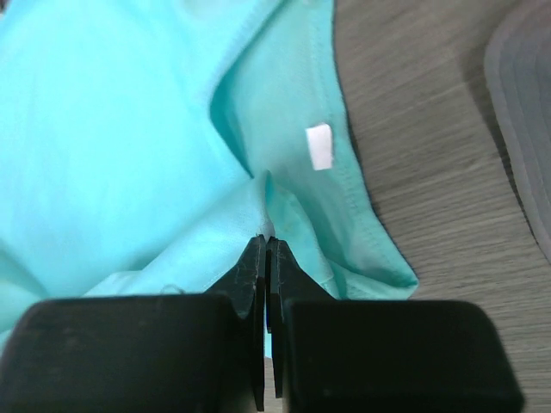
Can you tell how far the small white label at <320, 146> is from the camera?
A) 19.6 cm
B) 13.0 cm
A) 19.6 cm

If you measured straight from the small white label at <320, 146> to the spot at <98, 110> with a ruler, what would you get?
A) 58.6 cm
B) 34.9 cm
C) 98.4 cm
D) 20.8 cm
D) 20.8 cm

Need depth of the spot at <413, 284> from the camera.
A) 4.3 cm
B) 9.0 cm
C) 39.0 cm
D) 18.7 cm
D) 18.7 cm

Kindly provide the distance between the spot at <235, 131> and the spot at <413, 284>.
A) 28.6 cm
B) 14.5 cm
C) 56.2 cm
B) 14.5 cm

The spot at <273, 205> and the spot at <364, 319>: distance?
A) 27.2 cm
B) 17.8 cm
B) 17.8 cm

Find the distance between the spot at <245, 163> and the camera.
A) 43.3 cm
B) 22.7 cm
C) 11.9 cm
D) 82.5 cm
B) 22.7 cm

